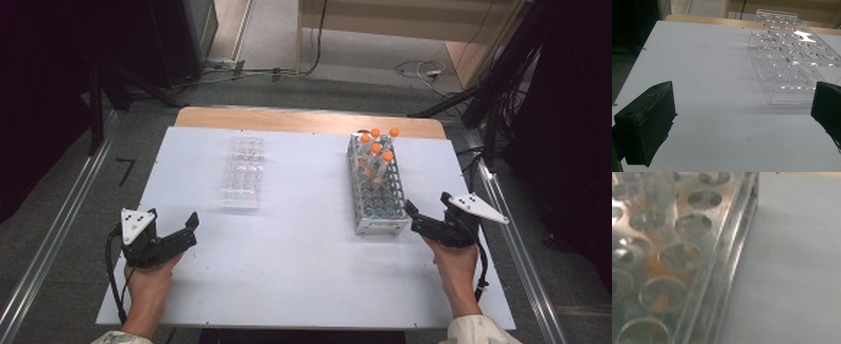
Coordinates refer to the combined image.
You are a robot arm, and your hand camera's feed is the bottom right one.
I want to know how far the shiny metal rack at (633, 304) is from the camera.
[1] 84 millimeters
[2] 149 millimeters
2
Checking: how far is the surface at (674, 195) from my camera right now?
[1] 126 millimeters
[2] 206 millimeters
2
How far into the scene is the surface at (661, 315), counting from the camera?
[1] 604 millimeters
[2] 297 millimeters
[3] 146 millimeters
3
Which lies at a shorter distance from the camera: the surface at (775, 306) or the surface at (677, 330)?
[1] the surface at (677, 330)
[2] the surface at (775, 306)
1
Quick one: how much further out is the surface at (840, 293) than the surface at (733, 229)?
[1] 72 millimeters
[2] 35 millimeters
2
Where along the depth axis is the surface at (777, 307), counting from the camera?
[1] 114 millimeters
[2] 245 millimeters
2
What is the direct line distance between the surface at (674, 195) and the shiny metal rack at (633, 304)?
[1] 77 millimeters
[2] 35 millimeters
[3] 169 millimeters
[4] 369 millimeters
1
